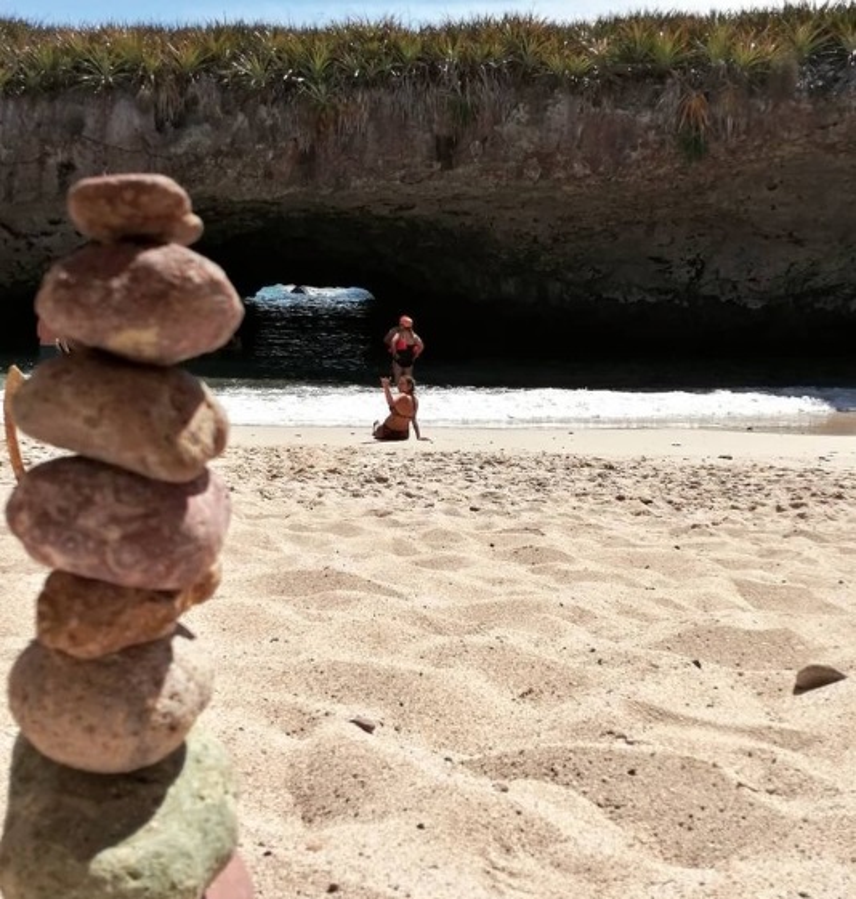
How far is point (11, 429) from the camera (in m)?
1.994
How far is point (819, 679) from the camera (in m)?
3.006
